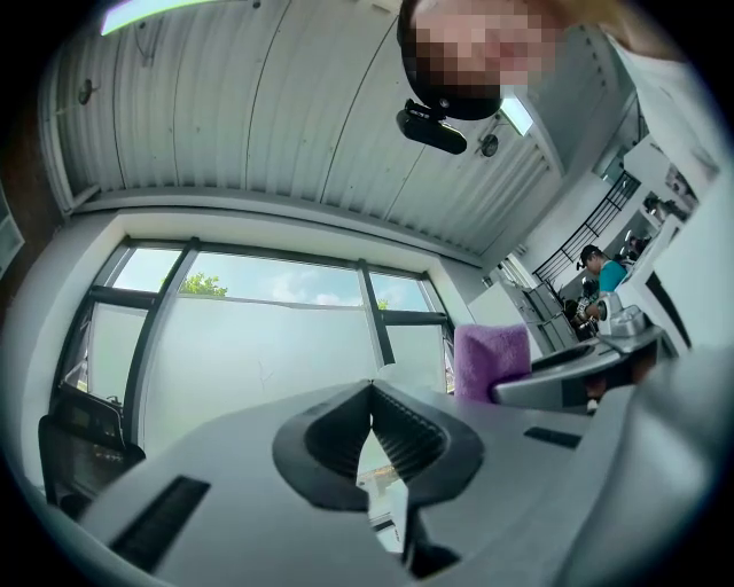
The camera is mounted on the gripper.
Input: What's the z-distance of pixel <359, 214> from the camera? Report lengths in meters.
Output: 1.68
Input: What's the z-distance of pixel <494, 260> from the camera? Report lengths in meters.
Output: 2.33
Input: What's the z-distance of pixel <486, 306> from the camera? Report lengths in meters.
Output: 1.42
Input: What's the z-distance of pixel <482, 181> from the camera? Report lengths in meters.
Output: 1.58
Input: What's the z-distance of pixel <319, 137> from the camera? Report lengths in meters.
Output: 1.11
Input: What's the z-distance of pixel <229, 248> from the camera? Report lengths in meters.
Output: 1.29
